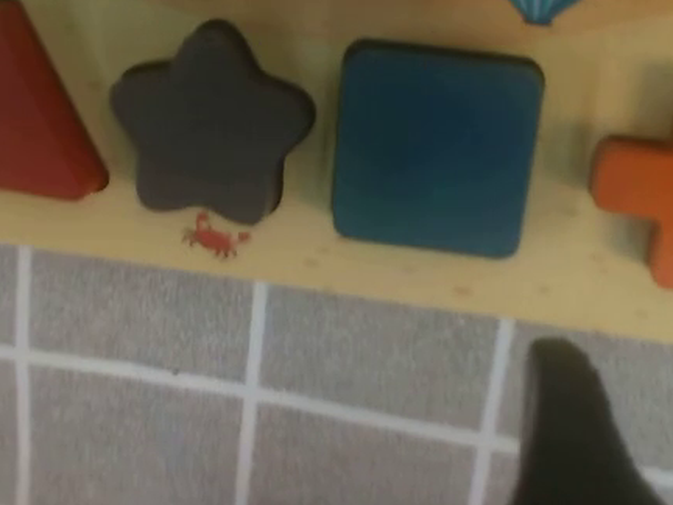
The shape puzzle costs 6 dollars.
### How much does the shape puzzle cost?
The shape puzzle costs 6 dollars.

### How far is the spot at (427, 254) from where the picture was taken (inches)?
7.2 inches

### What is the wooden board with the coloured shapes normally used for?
It is normally used as a puzzle for children to fit shapes into matching places.

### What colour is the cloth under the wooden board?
Grey with white lines

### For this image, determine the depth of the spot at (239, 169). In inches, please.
6.9 inches

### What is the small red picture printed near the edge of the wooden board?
It is a picture of a crab.

